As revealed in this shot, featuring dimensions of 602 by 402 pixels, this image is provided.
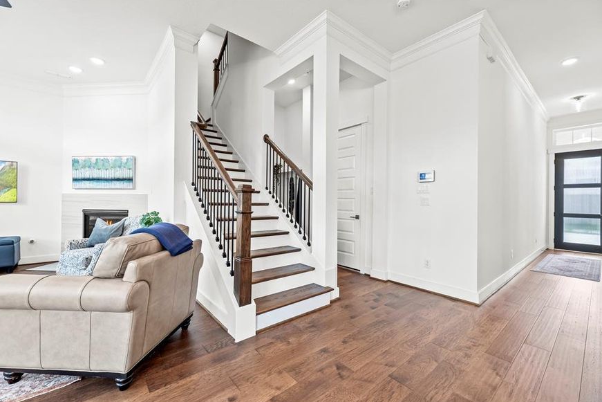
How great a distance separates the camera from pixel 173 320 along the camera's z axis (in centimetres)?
202

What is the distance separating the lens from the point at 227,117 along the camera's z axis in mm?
5205

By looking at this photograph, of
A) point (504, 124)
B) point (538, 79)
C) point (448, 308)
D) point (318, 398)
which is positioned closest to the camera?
point (318, 398)

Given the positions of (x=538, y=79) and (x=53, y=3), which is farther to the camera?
(x=538, y=79)

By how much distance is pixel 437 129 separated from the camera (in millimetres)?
3228

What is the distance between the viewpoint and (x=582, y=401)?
1529 mm

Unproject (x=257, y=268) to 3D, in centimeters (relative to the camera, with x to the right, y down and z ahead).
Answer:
(-47, 72, 287)

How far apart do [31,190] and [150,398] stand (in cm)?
505

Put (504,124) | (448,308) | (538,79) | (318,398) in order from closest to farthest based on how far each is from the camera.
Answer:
(318,398), (448,308), (504,124), (538,79)

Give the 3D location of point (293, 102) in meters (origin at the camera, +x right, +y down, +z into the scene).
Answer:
(-0.16, -2.03, 5.54)

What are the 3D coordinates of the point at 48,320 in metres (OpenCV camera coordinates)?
(-1.45, 0.68, 1.52)

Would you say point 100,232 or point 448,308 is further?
point 100,232

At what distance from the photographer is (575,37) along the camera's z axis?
10.6 ft

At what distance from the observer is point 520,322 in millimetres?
2503

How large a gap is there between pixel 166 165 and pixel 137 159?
67.5 inches

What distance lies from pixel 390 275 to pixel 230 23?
372 centimetres

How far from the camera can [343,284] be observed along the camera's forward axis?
3.57 metres

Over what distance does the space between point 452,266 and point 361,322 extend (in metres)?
1.39

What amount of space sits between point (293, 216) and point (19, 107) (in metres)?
4.99

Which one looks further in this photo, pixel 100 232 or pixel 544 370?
pixel 100 232

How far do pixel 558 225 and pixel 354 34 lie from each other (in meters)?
6.46

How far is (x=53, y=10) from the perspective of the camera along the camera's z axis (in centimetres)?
295

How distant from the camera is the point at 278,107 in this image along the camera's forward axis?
580 centimetres
